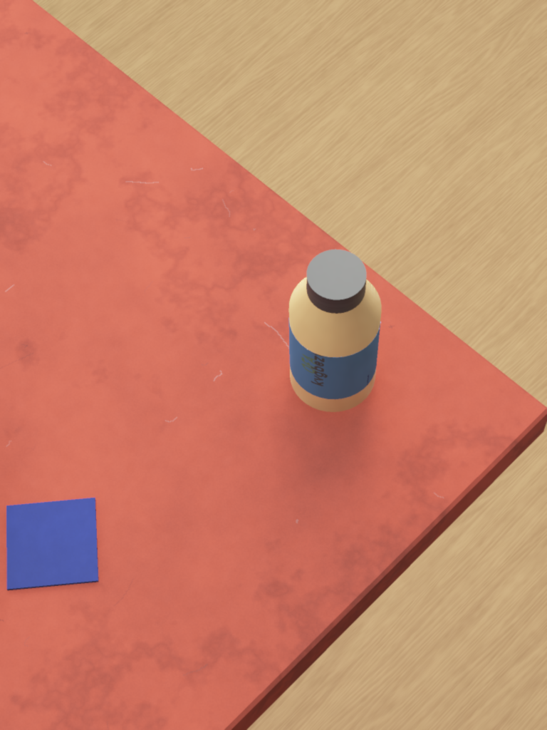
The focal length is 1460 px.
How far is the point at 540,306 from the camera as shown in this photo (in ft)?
5.783

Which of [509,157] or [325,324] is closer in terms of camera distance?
[325,324]

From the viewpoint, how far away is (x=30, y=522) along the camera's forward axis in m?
0.772

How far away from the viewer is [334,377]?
2.525ft

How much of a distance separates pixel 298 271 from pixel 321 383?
0.097m

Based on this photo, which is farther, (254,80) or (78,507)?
(254,80)

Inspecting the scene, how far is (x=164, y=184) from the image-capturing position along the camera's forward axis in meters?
0.882

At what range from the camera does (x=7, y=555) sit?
30.04 inches

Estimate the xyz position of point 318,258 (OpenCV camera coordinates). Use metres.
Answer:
(0.023, -0.053, 0.731)

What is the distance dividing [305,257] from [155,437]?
0.472ft

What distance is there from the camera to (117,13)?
2.005 meters

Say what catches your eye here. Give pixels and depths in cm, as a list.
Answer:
- tile (51, 544): 76.6 cm

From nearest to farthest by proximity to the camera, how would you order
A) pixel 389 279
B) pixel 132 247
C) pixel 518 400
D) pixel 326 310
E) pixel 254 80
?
pixel 326 310 < pixel 518 400 < pixel 132 247 < pixel 389 279 < pixel 254 80

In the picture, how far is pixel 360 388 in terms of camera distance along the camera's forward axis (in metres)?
0.790

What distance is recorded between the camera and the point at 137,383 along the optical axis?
815mm

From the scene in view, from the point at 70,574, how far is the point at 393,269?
1.089 m

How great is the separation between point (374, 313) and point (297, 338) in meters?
0.043

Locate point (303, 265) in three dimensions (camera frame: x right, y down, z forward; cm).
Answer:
(1.7, -5.8, 85.2)
